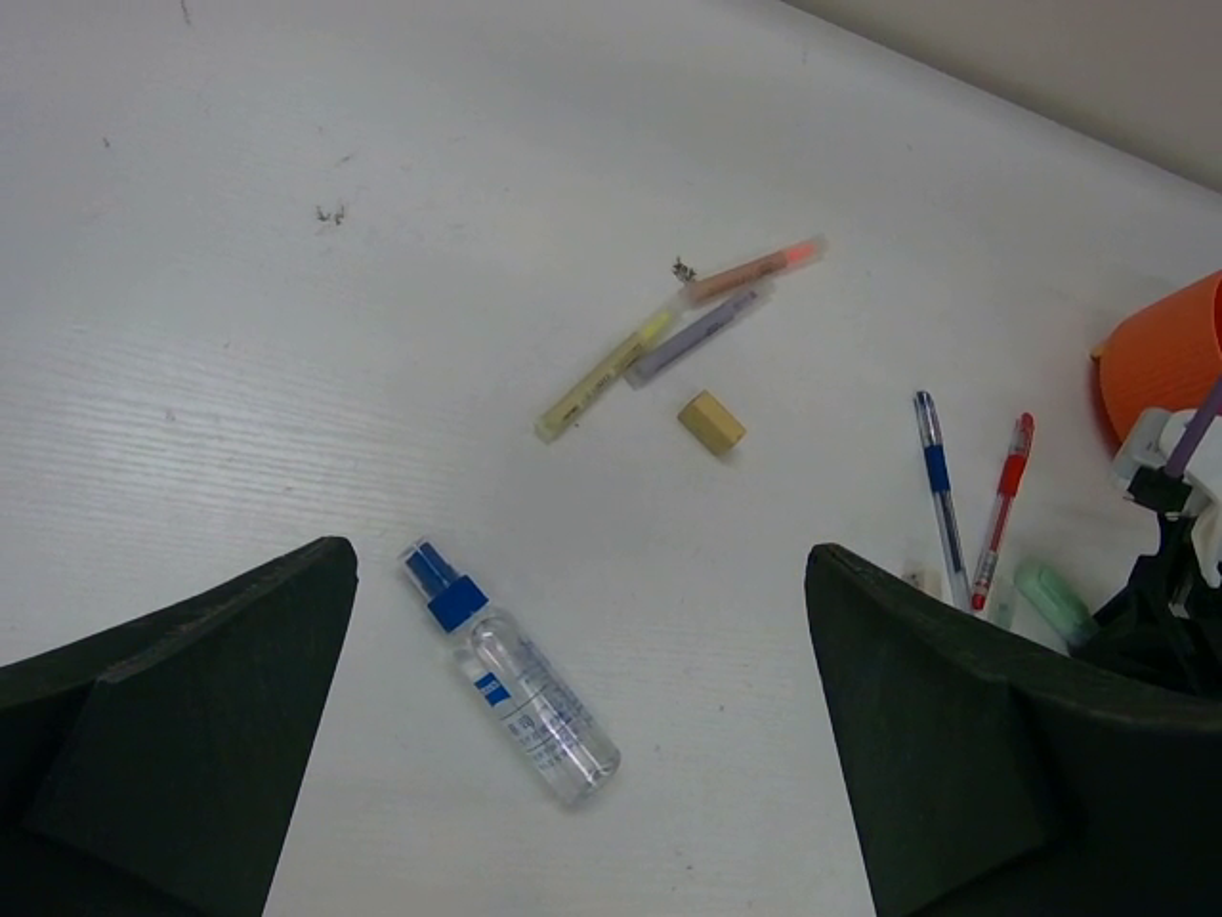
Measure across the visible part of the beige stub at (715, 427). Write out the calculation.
True span ≈ 3.3 cm
Edges: (689, 401), (733, 445)
Span in the image = √((733 − 689)² + (445 − 401)²) = 62 px
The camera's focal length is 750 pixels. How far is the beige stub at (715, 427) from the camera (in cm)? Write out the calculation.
Distance = focal length × true span ÷ span in the image = 750 × 3.3 ÷ 62 = 39.9 cm
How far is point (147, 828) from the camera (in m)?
0.084
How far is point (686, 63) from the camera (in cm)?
49.2
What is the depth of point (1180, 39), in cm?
55.5
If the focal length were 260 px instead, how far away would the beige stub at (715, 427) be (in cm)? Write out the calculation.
Distance = focal length × true span ÷ span in the image = 260 × 3.3 ÷ 62 = 13.8 cm
